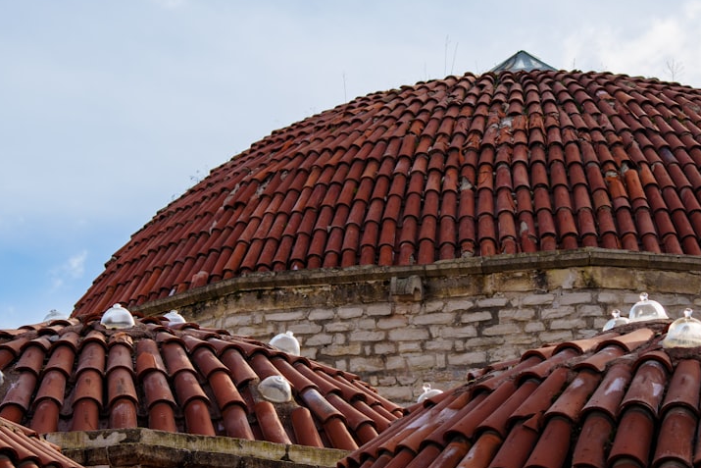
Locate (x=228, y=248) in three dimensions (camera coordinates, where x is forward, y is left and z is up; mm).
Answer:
(22181, 1023, -124)

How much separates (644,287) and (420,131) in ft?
12.3

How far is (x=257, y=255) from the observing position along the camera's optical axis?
21.5 meters

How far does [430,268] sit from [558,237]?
102 centimetres

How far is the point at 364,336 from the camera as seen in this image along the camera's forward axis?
67.0 feet

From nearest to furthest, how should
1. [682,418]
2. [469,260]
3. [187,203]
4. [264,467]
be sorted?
[682,418], [264,467], [469,260], [187,203]

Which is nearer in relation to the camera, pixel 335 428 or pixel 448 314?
pixel 335 428

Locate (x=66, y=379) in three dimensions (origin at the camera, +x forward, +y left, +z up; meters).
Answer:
(14.69, 1.59, -0.81)

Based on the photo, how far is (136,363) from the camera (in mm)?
15082

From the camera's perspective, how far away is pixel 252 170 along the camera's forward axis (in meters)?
24.5

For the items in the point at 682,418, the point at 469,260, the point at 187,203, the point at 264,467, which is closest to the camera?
the point at 682,418

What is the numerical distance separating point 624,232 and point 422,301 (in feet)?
5.43

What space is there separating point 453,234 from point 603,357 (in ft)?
30.5

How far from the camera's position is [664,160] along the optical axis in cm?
2195

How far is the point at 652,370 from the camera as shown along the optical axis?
35.3 ft

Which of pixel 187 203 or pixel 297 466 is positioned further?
pixel 187 203

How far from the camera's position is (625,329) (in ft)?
41.4

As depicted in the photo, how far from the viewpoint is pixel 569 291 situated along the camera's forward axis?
2005cm

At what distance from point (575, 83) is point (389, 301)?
5542 mm

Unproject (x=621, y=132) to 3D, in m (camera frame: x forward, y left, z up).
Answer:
(22.60, -2.32, 0.87)

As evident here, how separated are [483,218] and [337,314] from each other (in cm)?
137

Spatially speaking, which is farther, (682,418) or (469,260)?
(469,260)

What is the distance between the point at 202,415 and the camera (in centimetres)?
1423
